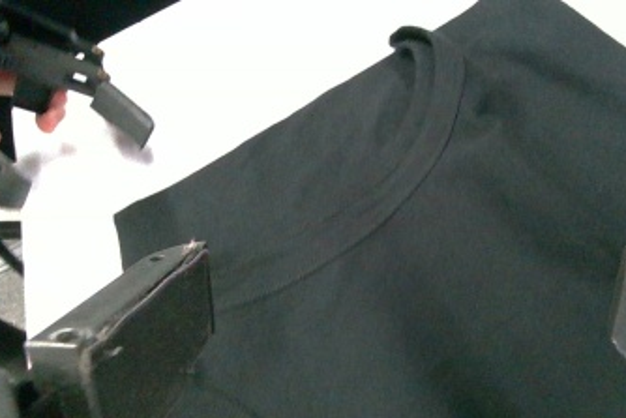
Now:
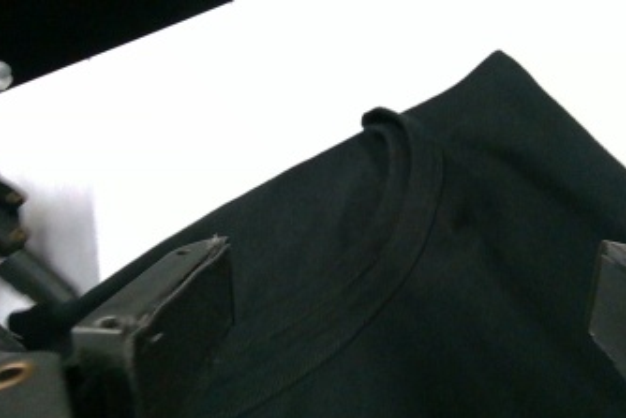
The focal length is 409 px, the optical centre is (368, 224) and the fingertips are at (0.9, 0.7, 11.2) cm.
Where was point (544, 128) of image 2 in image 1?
[556, 28]
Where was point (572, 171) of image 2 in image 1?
[582, 60]
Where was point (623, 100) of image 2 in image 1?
out of view
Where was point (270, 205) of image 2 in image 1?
[307, 124]
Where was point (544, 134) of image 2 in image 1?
[556, 32]
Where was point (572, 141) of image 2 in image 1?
[580, 34]
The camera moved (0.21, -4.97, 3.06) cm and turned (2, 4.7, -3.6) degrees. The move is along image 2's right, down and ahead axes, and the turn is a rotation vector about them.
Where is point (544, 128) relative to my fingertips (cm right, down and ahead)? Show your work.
Match in image 1: (556, 28)
Lens distortion: small
With the camera's turn undone = (556, 28) rotated by (-2, -4.7, 3.6) degrees = (525, 62)
Disparity in y = 62 − 128 = -66 px
Pixels from centre = 62 − 224 = -162 px
Depth = (focal length × move down − pixels from centre × move ahead) / disparity = (409 × (-4.97) − (-162) × 3.06) / (-66) = (-2032.73 − (-495.72)) / (-66) = -1537.01 / (-66) = 23.3 cm
Right of the camera = (x − centre x) × depth / focal length = (544 − 368) × 23.3 / 409 = 10.0 cm
Down from the camera = (y − centre y) × depth / focal length = (128 − 224) × 23.3 / 409 = -5.5 cm
From the fingertips = (right, down, depth) − fingertips = (10.0, -5.5, 23.3) − (0.9, 0.7, 11.2) = (9.1, -6.2, 12.1) cm
Between the fingers? no
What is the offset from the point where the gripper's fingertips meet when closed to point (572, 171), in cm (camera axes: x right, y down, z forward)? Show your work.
Match in image 1: (582, 60)
Lens distortion: small
With the camera's turn undone = (582, 60) rotated by (-2, -4.7, 3.6) degrees = (547, 94)
Disparity in y = 94 − 171 = -77 px
Pixels from centre = 94 − 224 = -130 px
Depth = (focal length × move down − pixels from centre × move ahead) / disparity = (409 × (-4.97) − (-130) × 3.06) / (-77) = (-2032.73 − (-397.8)) / (-77) = -1634.93 / (-77) = 21.2 cm
Right of the camera = (x − centre x) × depth / focal length = (572 − 368) × 21.2 / 409 = 10.6 cm
Down from the camera = (y − centre y) × depth / focal length = (171 − 224) × 21.2 / 409 = -2.7 cm
From the fingertips = (right, down, depth) − fingertips = (10.6, -2.7, 21.2) − (0.9, 0.7, 11.2) = (9.7, -3.4, 10.0) cm
Between the fingers? no
